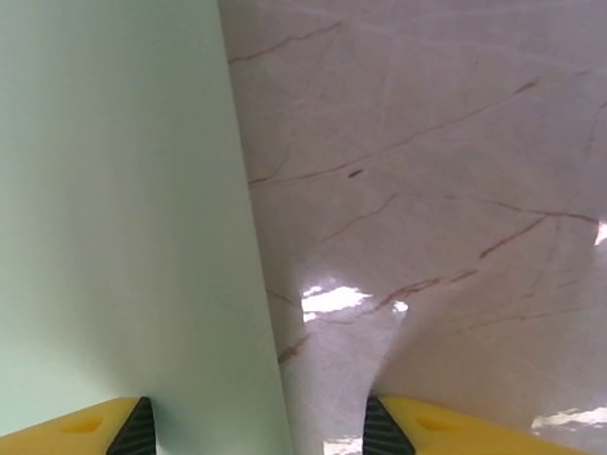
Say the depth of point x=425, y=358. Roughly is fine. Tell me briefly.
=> Looking through the camera, point x=425, y=358 is about 85 mm away.
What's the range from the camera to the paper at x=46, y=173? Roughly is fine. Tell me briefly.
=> The z-distance from the camera to the paper at x=46, y=173 is 82 mm.
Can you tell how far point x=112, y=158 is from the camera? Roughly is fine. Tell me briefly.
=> The camera is separated from point x=112, y=158 by 79 mm.
